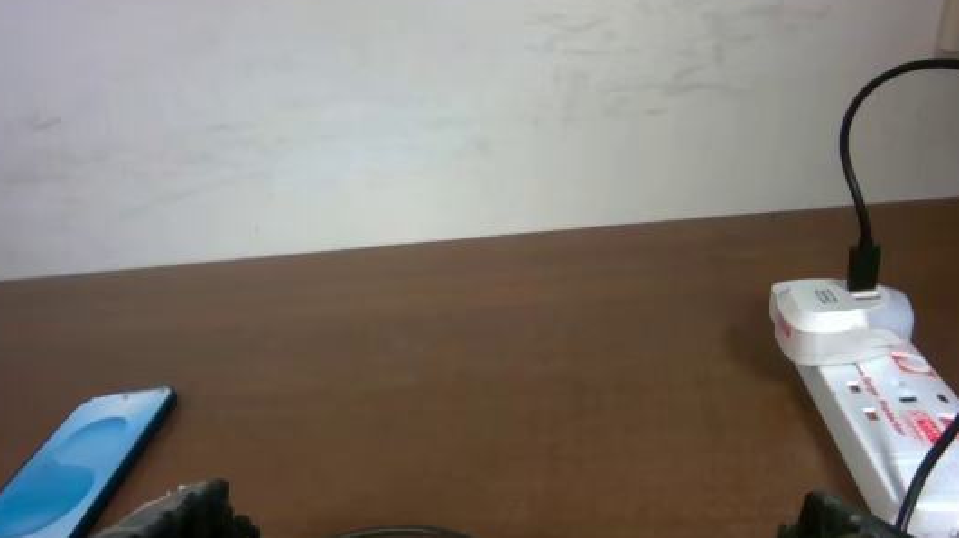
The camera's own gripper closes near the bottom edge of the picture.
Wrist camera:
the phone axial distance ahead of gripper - 177 mm
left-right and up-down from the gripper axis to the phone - Left by 279 mm / down by 184 mm
